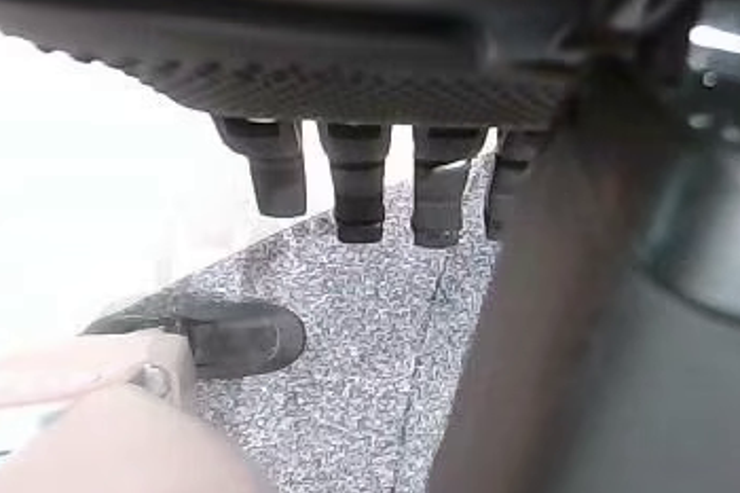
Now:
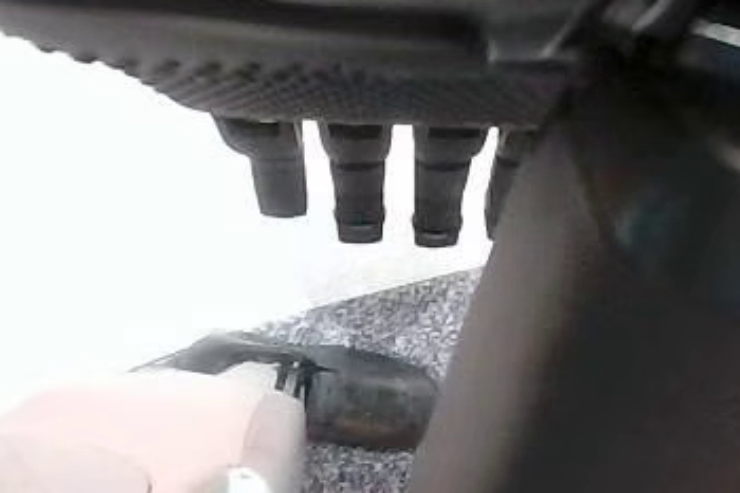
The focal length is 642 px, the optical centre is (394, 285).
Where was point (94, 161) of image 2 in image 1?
out of view
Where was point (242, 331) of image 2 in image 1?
[125, 309]
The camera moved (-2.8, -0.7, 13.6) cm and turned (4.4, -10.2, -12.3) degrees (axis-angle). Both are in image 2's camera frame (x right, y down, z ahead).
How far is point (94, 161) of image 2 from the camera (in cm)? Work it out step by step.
Match in image 1: out of view, so can't triangulate
Depth ≈ 48.3 cm
